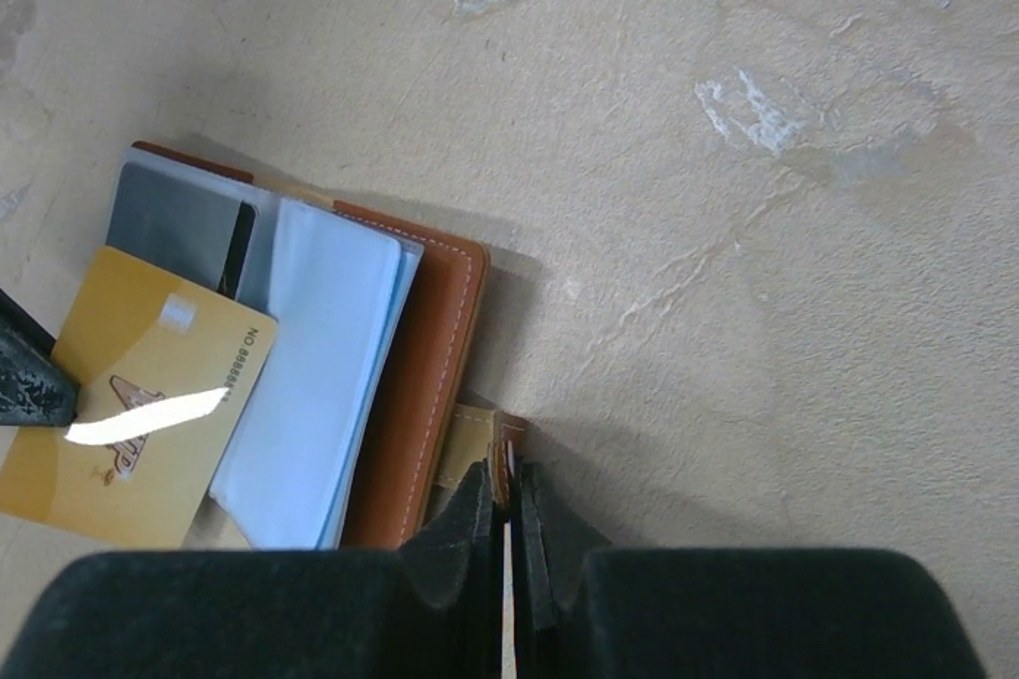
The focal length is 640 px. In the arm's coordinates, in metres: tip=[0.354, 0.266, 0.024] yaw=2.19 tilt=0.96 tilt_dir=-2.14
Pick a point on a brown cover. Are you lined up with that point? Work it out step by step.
Brown cover: pixel (413, 401)
Going straight down, the gripper lands at: (530, 444)
Offset right in the picture ≈ -0.026 m
Offset up in the picture ≈ 0.010 m
Picture right, in the arm's axes = (cos(yaw), sin(yaw)) = (cos(2.19), sin(2.19)) = (-0.580, 0.814)
Picture up, in the arm's axes = (-sin(yaw), cos(yaw)) = (-0.814, -0.580)
Move = offset right × picture right + offset up × picture up = -0.026 × (-0.580, 0.814) + 0.010 × (-0.814, -0.580) = (0.007, -0.027) m
Target = tip + move = (0.354, 0.266) + (0.007, -0.027) = (0.361, 0.239) m
Distance to move = √(0.007² + (-0.027)²) = 0.028 m
Lined up (within 0.02 m)? 0.028 ≥ 0.02, so no
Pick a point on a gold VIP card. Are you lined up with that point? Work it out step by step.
Gold VIP card: pixel (163, 346)
Going straight down, the gripper lands at: (530, 444)
Offset right in the picture ≈ -0.102 m
Offset up in the picture ≈ 0.025 m
Picture right, in the arm's axes = (cos(yaw), sin(yaw)) = (cos(2.19), sin(2.19)) = (-0.580, 0.814)
Picture up, in the arm's axes = (-sin(yaw), cos(yaw)) = (-0.814, -0.580)
Move = offset right × picture right + offset up × picture up = -0.102 × (-0.580, 0.814) + 0.025 × (-0.814, -0.580) = (0.039, -0.098) m
Target = tip + move = (0.354, 0.266) + (0.039, -0.098) = (0.393, 0.168) m
Distance to move = √(0.039² + (-0.098)²) = 0.105 m
Lined up (within 0.02 m)? 0.105 ≥ 0.02, so no
